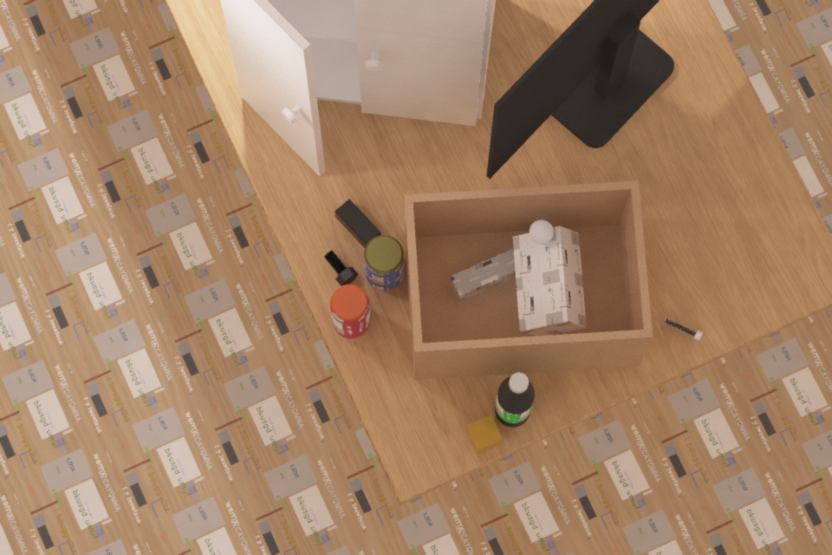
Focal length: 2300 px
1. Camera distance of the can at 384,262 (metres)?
Roughly 3.79 m.
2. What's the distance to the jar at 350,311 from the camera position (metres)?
Roughly 3.75 m.
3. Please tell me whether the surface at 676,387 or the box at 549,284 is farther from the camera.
The surface at 676,387.
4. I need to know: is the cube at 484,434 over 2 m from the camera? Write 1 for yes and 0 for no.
1
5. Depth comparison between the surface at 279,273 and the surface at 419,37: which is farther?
The surface at 279,273.
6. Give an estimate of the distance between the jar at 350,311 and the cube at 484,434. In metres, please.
Roughly 0.30 m.
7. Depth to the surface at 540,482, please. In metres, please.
Roughly 4.59 m.
